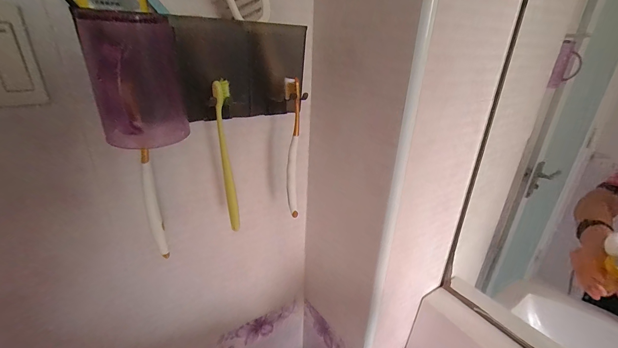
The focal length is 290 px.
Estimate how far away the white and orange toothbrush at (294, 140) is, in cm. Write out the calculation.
Opposite edges: (292, 81), (294, 217)
True size across the view ≈ 17.2 cm
Apparent size = √((294 − 292)² + (217 − 81)²) = 136 px
Distance = focal length × true size ÷ apparent size = 290 × 17.2 ÷ 136 = 36.7 cm
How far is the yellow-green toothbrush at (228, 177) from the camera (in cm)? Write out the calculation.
Opposite edges: (219, 80), (238, 230)
True size across the view ≈ 16.8 cm
Apparent size = √((238 − 219)² + (230 − 80)²) = 151 px
Distance = focal length × true size ÷ apparent size = 290 × 16.8 ÷ 151 = 32.3 cm
